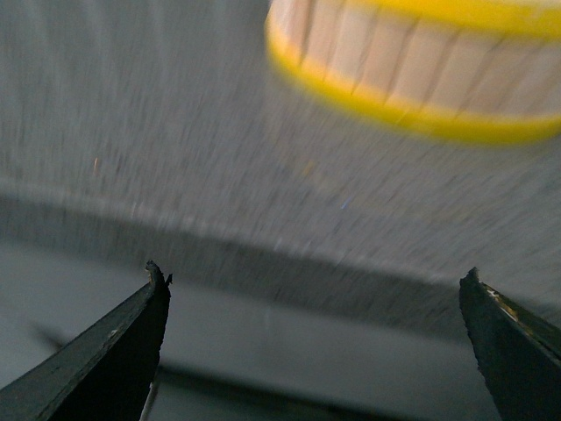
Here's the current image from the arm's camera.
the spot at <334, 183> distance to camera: 6 in
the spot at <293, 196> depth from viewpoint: 6 in
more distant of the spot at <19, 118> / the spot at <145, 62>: the spot at <145, 62>
